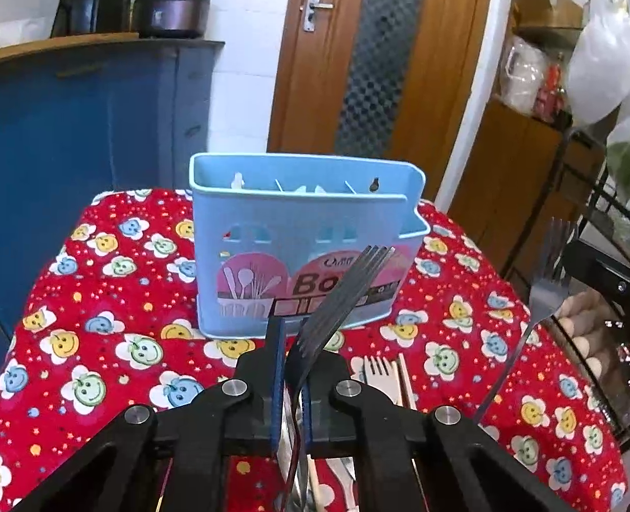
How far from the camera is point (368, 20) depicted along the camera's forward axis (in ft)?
3.386

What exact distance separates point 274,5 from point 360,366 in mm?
1385

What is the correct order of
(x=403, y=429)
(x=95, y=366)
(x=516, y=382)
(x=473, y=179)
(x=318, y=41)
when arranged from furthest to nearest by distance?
(x=473, y=179)
(x=318, y=41)
(x=516, y=382)
(x=95, y=366)
(x=403, y=429)

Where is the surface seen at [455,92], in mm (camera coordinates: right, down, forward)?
(651, -727, 1194)

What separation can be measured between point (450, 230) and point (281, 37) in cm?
113.8

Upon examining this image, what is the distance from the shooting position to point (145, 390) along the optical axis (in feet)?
0.608

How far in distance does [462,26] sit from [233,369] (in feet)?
4.975

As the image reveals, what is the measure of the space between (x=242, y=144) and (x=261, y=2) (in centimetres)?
68.5

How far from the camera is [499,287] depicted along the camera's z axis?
380 millimetres

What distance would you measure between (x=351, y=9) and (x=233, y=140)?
2.673 feet

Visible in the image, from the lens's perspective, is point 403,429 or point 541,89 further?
point 541,89

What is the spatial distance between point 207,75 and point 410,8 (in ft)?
3.015

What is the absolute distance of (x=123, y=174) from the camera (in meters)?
0.719

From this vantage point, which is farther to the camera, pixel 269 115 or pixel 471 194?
pixel 269 115

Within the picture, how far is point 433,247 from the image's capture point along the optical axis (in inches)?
17.10

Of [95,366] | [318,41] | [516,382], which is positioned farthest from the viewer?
[318,41]

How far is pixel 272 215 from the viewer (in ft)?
0.624

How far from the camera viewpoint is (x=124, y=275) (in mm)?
282

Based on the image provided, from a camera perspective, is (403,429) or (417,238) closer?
(403,429)

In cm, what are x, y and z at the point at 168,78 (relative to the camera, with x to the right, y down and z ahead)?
(-45.6, -56.0, 80.7)

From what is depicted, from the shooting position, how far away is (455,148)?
53.10 inches

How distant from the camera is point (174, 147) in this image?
1019mm

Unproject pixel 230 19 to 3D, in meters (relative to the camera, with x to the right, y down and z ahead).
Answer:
(-0.347, -1.017, 1.043)
